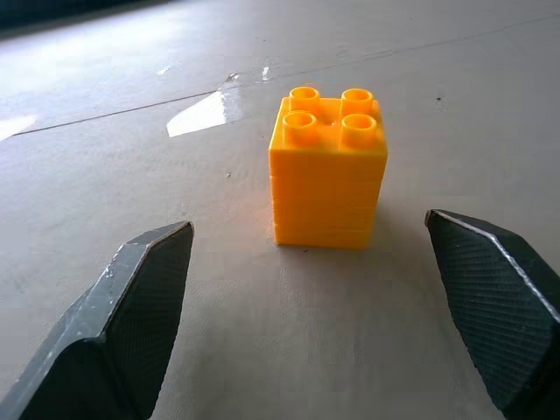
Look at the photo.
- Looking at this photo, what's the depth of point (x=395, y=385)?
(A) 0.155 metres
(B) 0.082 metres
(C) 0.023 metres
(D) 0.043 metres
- (B)
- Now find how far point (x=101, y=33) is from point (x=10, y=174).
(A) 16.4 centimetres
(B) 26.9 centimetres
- (B)
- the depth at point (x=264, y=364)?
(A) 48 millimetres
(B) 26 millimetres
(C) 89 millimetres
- (C)
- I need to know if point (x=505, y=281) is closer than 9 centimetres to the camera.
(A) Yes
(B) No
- (A)
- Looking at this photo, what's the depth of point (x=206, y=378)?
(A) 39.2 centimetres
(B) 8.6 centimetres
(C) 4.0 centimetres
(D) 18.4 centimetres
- (B)
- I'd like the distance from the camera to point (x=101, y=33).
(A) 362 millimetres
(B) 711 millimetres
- (A)
